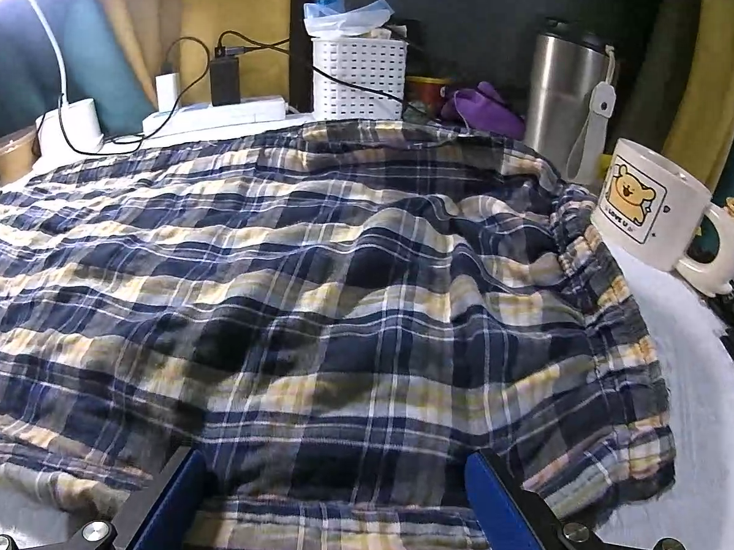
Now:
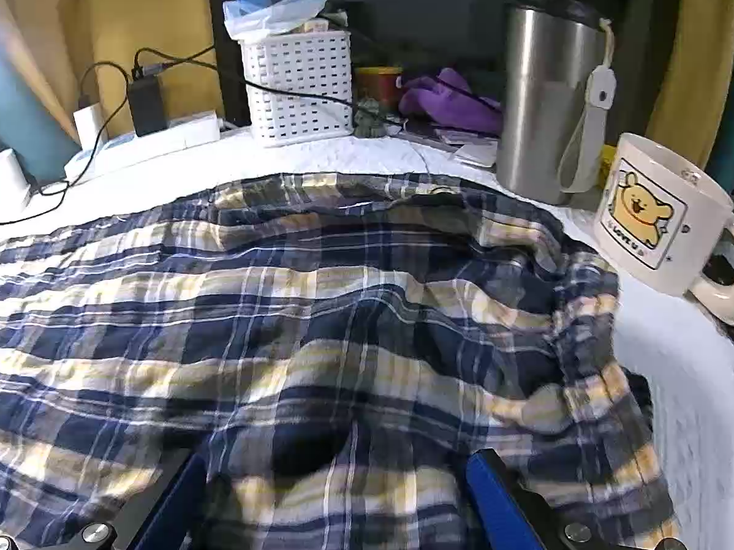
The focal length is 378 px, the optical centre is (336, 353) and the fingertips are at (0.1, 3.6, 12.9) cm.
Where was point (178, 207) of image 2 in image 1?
[270, 137]
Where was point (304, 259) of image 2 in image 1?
[372, 182]
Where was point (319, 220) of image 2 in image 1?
[384, 155]
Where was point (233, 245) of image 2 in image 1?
[316, 168]
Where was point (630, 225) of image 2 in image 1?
[622, 207]
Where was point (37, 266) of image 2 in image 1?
[125, 181]
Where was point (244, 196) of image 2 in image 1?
[327, 132]
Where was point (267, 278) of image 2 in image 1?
[346, 187]
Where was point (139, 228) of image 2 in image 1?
[234, 151]
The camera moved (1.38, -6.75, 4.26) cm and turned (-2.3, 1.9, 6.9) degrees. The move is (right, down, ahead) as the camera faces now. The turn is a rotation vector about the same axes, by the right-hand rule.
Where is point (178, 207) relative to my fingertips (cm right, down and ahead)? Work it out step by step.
In image 1: (270, 137)
Lens distortion: too large to triangulate
Estimated depth ~ 17.0 cm
Right of the camera ~ -8.0 cm
Down from the camera ~ -7.4 cm
From the fingertips = (right, down, depth) - fingertips = (-8.0, -7.4, 17.0) - (0.1, 3.6, 12.9) = (-8.1, -11.0, 4.1) cm
Between the fingers? no
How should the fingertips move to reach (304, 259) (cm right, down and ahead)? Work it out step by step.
In image 1: (372, 182)
Lens distortion: too large to triangulate
Estimated depth ~ 14.6 cm
Right of the camera = (x - centre x) * depth / focal length = (304 - 336) * 14.6 / 378 = -1.2 cm
Down from the camera = (y - centre y) * depth / focal length = (259 - 353) * 14.6 / 378 = -3.6 cm
From the fingertips = (right, down, depth) - fingertips = (-1.2, -3.6, 14.6) - (0.1, 3.6, 12.9) = (-1.3, -7.2, 1.7) cm
Between the fingers? no
